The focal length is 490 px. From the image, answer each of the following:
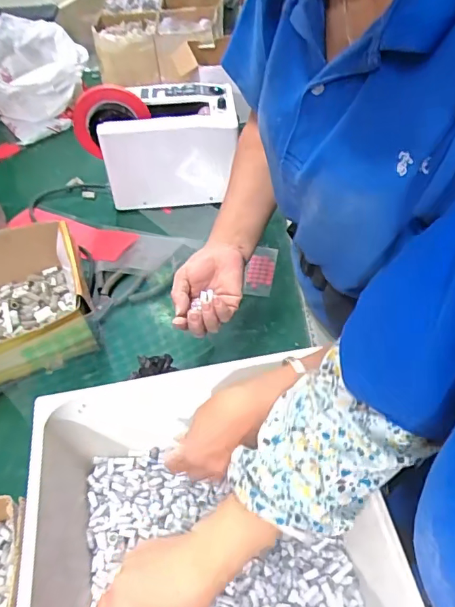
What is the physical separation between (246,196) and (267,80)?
146 mm

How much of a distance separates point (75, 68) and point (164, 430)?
0.86 metres

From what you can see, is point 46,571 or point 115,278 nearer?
point 46,571

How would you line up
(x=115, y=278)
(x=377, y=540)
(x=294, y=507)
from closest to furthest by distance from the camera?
(x=294, y=507) → (x=377, y=540) → (x=115, y=278)

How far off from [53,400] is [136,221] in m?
0.43

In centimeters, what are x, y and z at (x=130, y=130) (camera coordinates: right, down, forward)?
(-14.4, -25.7, 73.8)

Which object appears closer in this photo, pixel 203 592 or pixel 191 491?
pixel 203 592

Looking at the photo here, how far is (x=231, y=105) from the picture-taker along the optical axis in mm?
783

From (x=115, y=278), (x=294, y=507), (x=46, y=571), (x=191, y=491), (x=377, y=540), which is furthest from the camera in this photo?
(x=115, y=278)

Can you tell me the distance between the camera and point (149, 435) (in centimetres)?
51.2

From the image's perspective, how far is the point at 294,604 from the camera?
0.41m

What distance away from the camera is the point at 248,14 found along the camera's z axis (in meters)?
0.54

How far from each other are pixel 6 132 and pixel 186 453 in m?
0.95

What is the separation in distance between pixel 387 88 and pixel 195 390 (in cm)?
31.4

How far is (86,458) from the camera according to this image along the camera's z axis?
509 millimetres

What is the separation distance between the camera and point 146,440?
0.52m

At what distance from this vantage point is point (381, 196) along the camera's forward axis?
0.40 m

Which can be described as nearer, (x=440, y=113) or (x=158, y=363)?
(x=440, y=113)

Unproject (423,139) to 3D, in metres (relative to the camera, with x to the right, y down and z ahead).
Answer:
(0.139, -0.115, 0.349)

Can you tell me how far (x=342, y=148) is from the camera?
0.40 m

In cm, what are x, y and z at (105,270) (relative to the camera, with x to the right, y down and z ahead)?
(-18.0, -4.8, 72.2)

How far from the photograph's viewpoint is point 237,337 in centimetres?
64.5

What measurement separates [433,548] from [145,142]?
0.68 m
